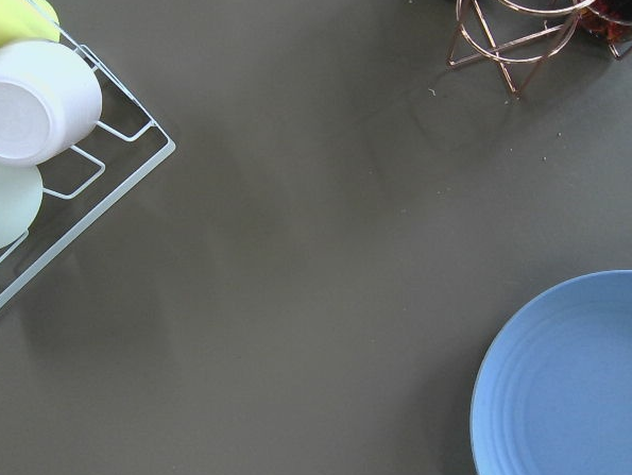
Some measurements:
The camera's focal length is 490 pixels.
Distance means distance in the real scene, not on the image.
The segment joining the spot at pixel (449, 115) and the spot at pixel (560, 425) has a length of 26 cm.
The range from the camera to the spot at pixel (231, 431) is 39 cm.
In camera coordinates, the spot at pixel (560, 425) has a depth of 37 cm.
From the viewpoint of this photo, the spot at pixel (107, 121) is 44 cm away.
